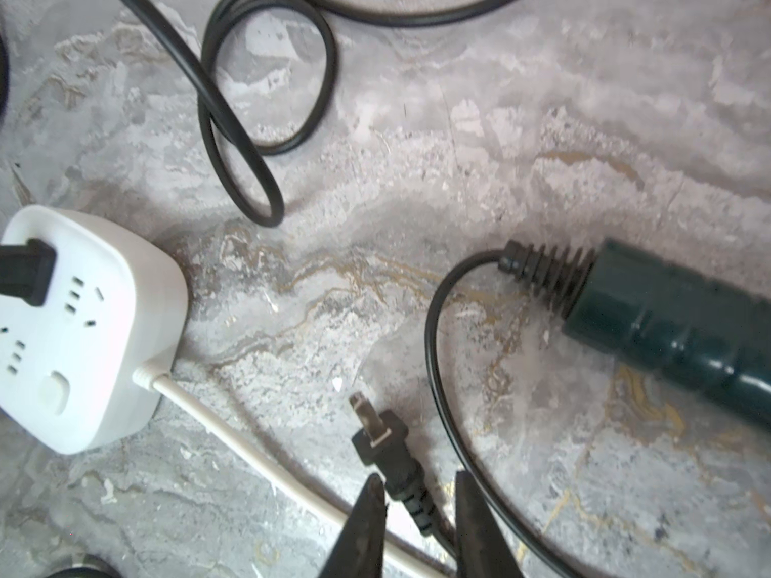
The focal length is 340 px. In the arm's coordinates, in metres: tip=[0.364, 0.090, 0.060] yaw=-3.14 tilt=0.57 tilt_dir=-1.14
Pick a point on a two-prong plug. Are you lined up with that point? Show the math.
Two-prong plug: pixel (389, 460)
Going straight down, the gripper lands at: (453, 438)
Gap right in the image: about -0.022 m
Gap up in the image: about -0.006 m
Image right, in the arm's axes = (cos(yaw), sin(yaw)) = (cos(-3.14), sin(-3.14)) = (-1.000, -0.002)
Image up, in the arm's axes = (-sin(yaw), cos(yaw)) = (0.002, -1.000)
Move = gap right * image right + gap up * image up = -0.022 * (-1.000, -0.002) + (-0.006) * (0.002, -1.000) = (0.022, 0.006) m
New position = tip + move = (0.364, 0.090) + (0.022, 0.006) = (0.386, 0.096) m
Distance to move = sqrt(0.022^2 + 0.006^2) = 0.023 m
Lined up (within 0.02 m)? 0.023 >= 0.02, so no
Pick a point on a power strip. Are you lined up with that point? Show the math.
Power strip: pixel (59, 355)
Going straight down, the gripper lands at: (453, 438)
Gap right in the image: about -0.185 m
Gap up in the image: about 0.027 m
Image right, in the arm's axes = (cos(yaw), sin(yaw)) = (cos(-3.14), sin(-3.14)) = (-1.000, -0.002)
Image up, in the arm's axes = (-sin(yaw), cos(yaw)) = (0.002, -1.000)
Move = gap right * image right + gap up * image up = -0.185 * (-1.000, -0.002) + 0.027 * (0.002, -1.000) = (0.185, -0.027) m
New position = tip + move = (0.364, 0.090) + (0.185, -0.027) = (0.549, 0.063) m
Distance to move = sqrt(0.185^2 + (-0.027)^2) = 0.187 m
Lined up (within 0.02 m)? 0.187 >= 0.02, so no
